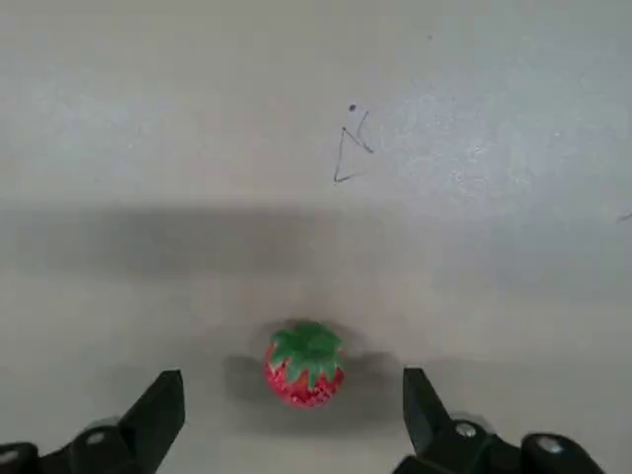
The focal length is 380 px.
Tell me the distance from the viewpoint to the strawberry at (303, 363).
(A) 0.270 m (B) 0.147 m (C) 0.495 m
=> B
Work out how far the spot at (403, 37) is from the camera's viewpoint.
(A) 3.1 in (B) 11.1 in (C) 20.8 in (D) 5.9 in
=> D
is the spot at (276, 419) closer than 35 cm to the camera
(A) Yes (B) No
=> A
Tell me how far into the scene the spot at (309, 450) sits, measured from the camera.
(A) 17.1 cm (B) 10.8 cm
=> A
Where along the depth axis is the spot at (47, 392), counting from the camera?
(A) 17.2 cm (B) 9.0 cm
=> A
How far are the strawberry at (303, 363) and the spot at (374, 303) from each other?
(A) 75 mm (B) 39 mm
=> B
